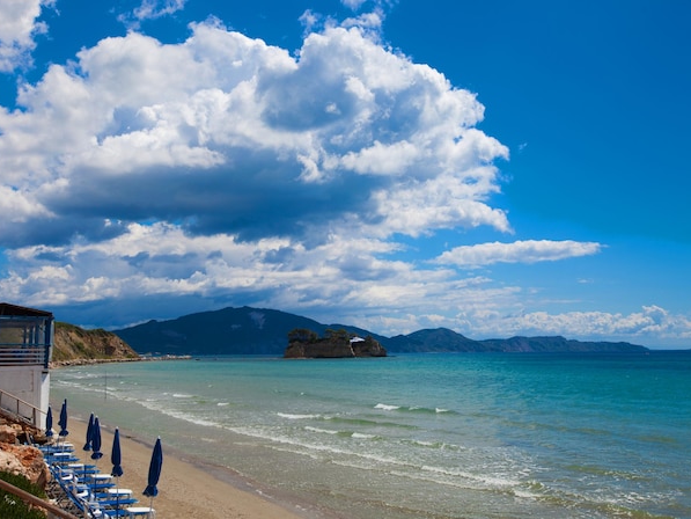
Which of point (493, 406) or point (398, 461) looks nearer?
point (398, 461)

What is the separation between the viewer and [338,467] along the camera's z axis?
72.4 ft

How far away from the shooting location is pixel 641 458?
954 inches

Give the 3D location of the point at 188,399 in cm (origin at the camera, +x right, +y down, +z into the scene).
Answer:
(-1376, 1221, 4998)

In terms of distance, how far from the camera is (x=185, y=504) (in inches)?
665

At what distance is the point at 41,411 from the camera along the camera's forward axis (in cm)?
2378

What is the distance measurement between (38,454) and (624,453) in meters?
23.1

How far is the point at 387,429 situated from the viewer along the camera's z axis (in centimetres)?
3176

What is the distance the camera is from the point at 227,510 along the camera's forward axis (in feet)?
54.3

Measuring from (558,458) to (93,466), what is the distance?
59.3 ft

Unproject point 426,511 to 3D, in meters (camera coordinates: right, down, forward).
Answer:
(2.32, 7.23, 16.41)

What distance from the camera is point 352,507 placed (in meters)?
16.8

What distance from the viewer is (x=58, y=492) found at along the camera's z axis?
52.3 feet

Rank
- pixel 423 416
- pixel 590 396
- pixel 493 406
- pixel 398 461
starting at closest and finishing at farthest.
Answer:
pixel 398 461 < pixel 423 416 < pixel 493 406 < pixel 590 396

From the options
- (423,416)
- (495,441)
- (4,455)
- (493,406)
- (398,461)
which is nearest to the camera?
(4,455)

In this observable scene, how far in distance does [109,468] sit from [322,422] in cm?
1576

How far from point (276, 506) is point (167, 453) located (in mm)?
9702

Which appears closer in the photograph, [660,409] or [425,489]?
[425,489]

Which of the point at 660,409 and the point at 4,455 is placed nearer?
the point at 4,455

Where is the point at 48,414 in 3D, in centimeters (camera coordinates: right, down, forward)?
(-1192, 620, 2291)

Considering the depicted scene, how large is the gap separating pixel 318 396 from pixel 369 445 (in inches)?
1017

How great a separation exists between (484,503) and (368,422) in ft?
57.2

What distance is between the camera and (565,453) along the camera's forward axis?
25.2 meters
